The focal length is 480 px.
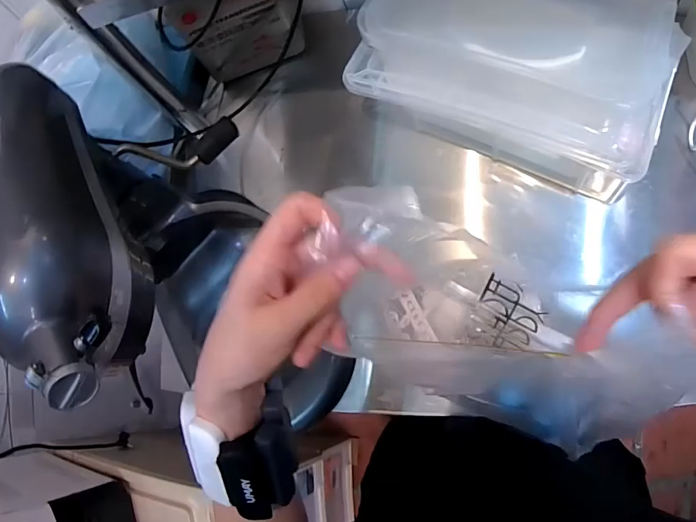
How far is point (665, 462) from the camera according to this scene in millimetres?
1046

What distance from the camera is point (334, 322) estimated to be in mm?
273

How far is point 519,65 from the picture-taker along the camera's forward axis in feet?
1.50

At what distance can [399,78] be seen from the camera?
508 mm

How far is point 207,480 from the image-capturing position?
0.28 m

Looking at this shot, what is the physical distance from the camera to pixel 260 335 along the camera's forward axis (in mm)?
240

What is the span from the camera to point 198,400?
0.27 m
